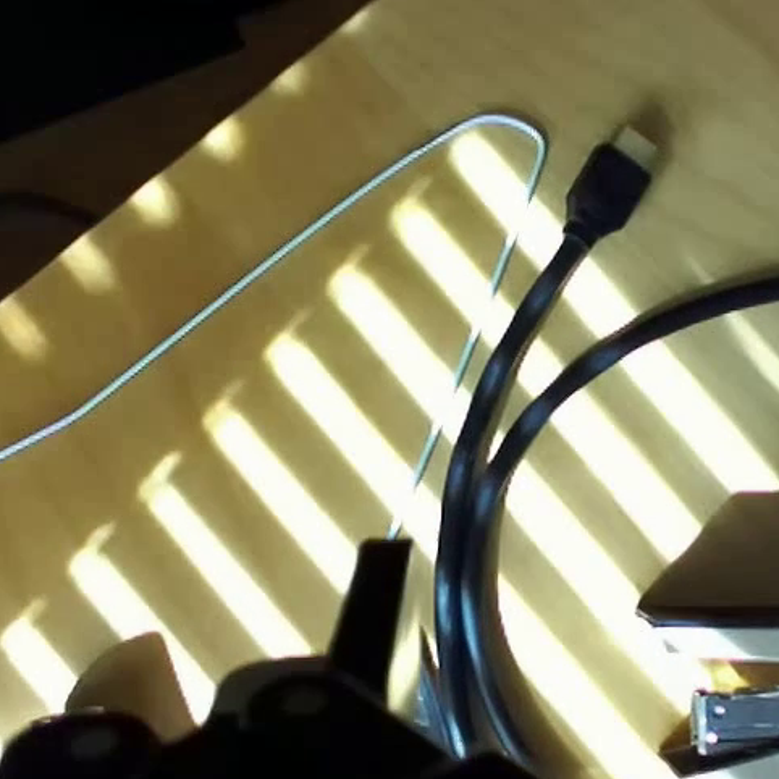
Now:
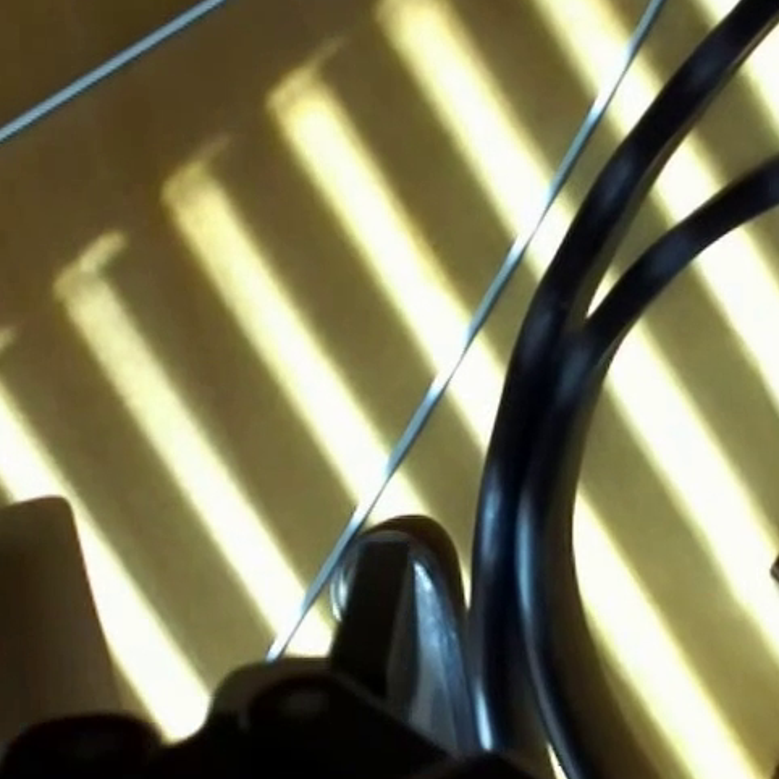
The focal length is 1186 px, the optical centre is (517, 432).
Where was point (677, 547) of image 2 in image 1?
[570, 606]
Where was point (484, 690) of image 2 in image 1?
[455, 719]
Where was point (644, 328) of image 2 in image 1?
[526, 466]
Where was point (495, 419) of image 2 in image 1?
[438, 535]
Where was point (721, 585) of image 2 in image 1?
[600, 629]
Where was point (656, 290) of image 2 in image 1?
[531, 438]
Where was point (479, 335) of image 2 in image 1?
[420, 483]
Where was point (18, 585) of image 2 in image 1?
[135, 694]
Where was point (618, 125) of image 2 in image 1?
[489, 340]
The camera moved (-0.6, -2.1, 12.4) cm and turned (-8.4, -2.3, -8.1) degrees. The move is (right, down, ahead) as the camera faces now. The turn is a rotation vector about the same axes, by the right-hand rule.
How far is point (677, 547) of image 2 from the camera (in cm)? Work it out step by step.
In image 1: (570, 606)
Lens distortion: small
With the camera's turn undone = (570, 606) rotated by (8.4, 2.3, 8.1) degrees = (604, 441)
Shift in y = 441 − 547 = -106 px
Pixels from centre = 441 − 432 = 9 px
Depth = (focal length × move down − pixels from centre × move ahead) ÷ shift = (1186 × (-2.1) − 9 × 12.4) ÷ (-106) = (-2490.6 − 111.6) ÷ (-106) = -2602.2 ÷ (-106) = 24.5 cm
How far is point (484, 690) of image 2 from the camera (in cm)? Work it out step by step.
In image 1: (455, 719)
Lens distortion: small
With the camera's turn undone = (455, 719) rotated by (8.4, 2.3, 8.1) degrees = (477, 532)
Shift in y = 532 − 690 = -158 px
Pixels from centre = 532 − 432 = 100 px
Depth = (focal length × move down − pixels from centre × move ahead) ÷ shift = (1186 × (-2.1) − 100 × 12.4) ÷ (-158) = (-2490.6 − 1240) ÷ (-158) = -3730.6 ÷ (-158) = 23.6 cm
